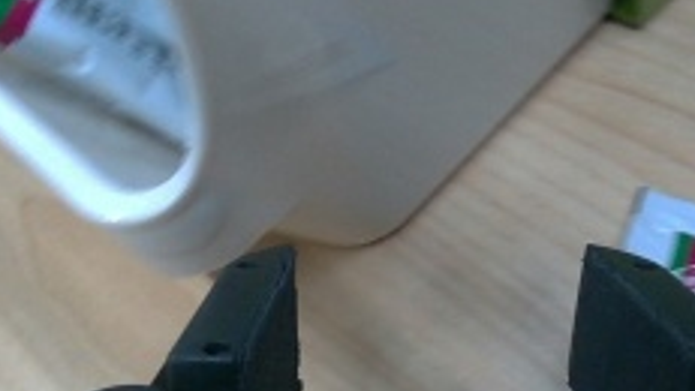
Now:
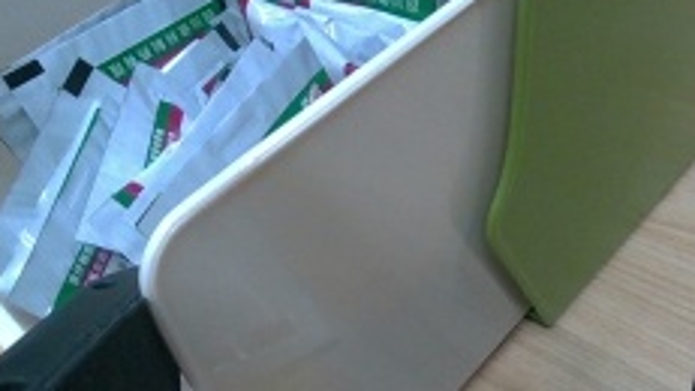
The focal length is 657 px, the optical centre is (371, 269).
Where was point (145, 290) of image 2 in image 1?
moved
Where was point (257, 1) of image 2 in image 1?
out of view
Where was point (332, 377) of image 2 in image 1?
out of view
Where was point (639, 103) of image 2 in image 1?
out of view
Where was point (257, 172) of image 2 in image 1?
out of view
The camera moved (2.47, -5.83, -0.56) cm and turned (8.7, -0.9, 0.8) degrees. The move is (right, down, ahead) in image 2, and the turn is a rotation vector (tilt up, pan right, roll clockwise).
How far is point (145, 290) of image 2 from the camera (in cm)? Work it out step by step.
Match in image 1: it moved, so can't triangulate
Estimated depth ~ 7.9 cm
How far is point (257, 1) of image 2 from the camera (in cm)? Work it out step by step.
Match in image 1: out of view, so can't triangulate
Estimated depth ~ 19.4 cm
